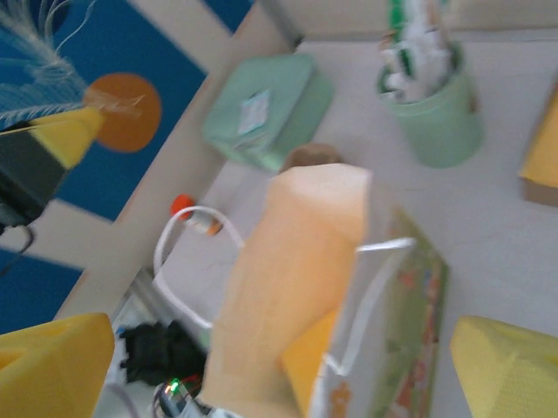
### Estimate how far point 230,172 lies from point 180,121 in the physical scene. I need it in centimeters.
16.8

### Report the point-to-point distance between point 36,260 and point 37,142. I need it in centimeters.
59.3

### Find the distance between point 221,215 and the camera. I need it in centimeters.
76.1

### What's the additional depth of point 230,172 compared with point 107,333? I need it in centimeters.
72.4

